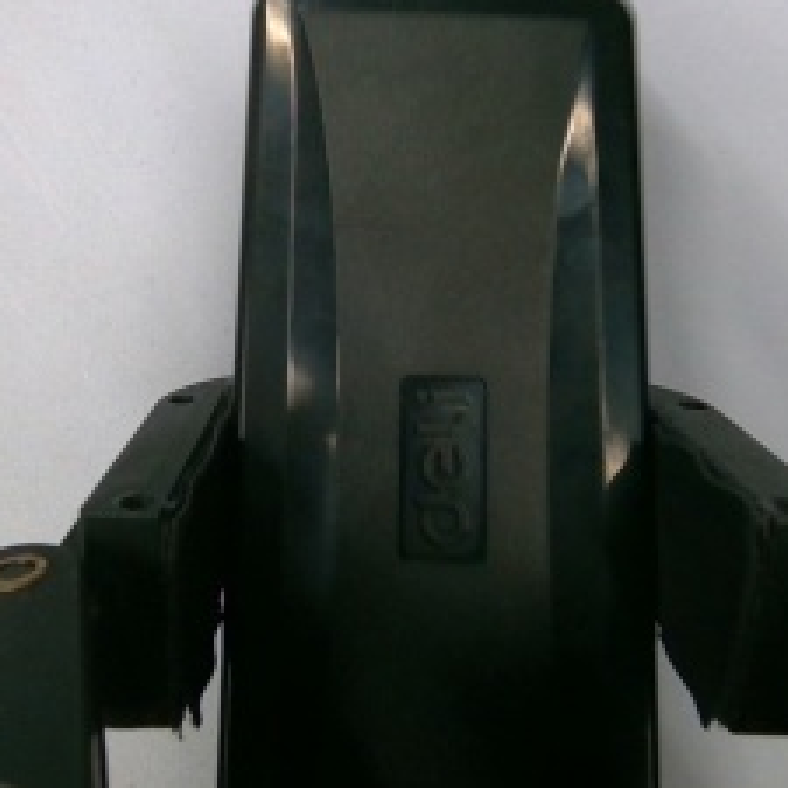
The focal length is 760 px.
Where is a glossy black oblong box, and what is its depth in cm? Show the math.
Location: (439, 628)
Edge pixels: (239, 388), (642, 388)
Span in pixels = 642 - 239 = 403 px
Real span ≈ 4.2 cm
Depth = focal length * real span / span in pixels = 760 * 4.2 / 403 = 7.9 cm
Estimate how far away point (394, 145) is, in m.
0.08
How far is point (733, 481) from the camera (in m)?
0.07
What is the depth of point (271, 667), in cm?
7.5
